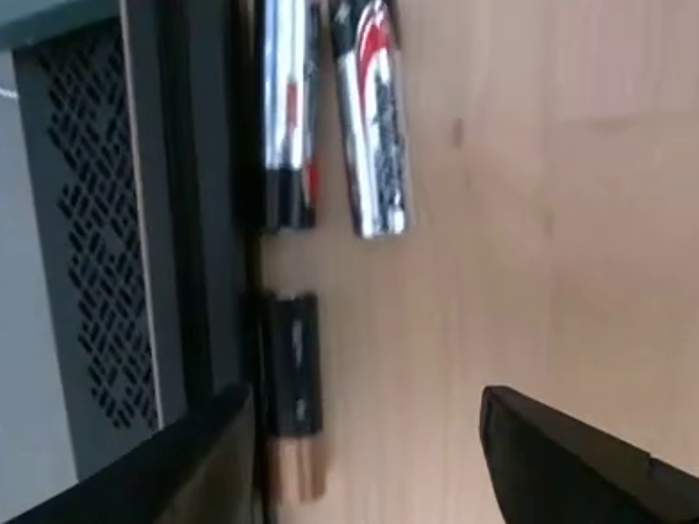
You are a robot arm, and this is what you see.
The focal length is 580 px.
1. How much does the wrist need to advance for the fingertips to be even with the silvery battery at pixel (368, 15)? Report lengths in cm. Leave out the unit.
2.6
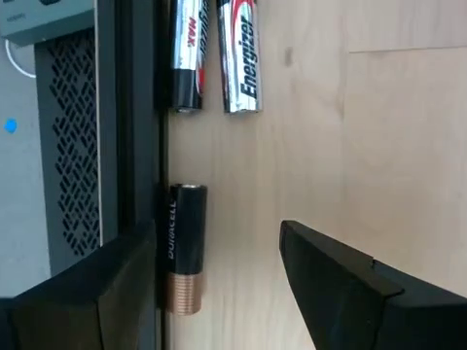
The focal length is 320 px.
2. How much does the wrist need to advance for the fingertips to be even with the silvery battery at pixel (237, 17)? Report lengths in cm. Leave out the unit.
1.9
